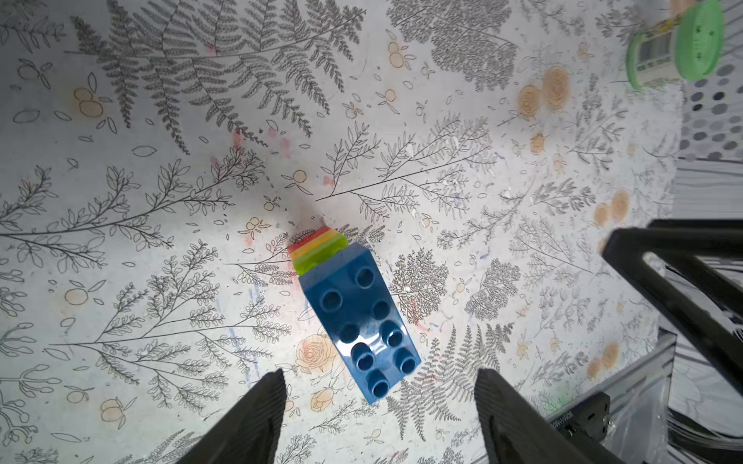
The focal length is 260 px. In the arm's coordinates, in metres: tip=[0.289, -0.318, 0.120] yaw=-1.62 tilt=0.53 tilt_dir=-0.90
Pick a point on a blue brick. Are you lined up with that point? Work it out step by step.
Blue brick: pixel (344, 287)
Where the gripper would land: (360, 356)
Gap right in the image ≈ -0.005 m
Gap up in the image ≈ 0.028 m
Image right, in the arm's axes = (cos(yaw), sin(yaw)) = (cos(-1.62), sin(-1.62)) = (-0.049, -0.999)
Image up, in the arm's axes = (-sin(yaw), cos(yaw)) = (0.999, -0.049)
Move = gap right * image right + gap up * image up = -0.005 * (-0.049, -0.999) + 0.028 * (0.999, -0.049) = (0.028, 0.004) m
Goal = tip + move = (0.289, -0.318) + (0.028, 0.004) = (0.317, -0.314) m
Length of the move = sqrt(0.028^2 + 0.004^2) = 0.028 m
Lined up (within 0.02 m)? 0.028 >= 0.02, so no
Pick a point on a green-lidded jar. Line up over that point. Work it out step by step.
Green-lidded jar: pixel (674, 50)
Where the gripper would land: (360, 356)
Gap right in the image ≈ 0.358 m
Gap up in the image ≈ 0.199 m
Image right, in the arm's axes = (cos(yaw), sin(yaw)) = (cos(-1.62), sin(-1.62)) = (-0.049, -0.999)
Image up, in the arm's axes = (-sin(yaw), cos(yaw)) = (0.999, -0.049)
Move = gap right * image right + gap up * image up = 0.358 * (-0.049, -0.999) + 0.199 * (0.999, -0.049) = (0.181, -0.367) m
Goal = tip + move = (0.289, -0.318) + (0.181, -0.367) = (0.470, -0.685) m
Length of the move = sqrt(0.181^2 + (-0.367)^2) = 0.409 m
Already lined up (within 0.02 m)? 0.409 >= 0.02, so no
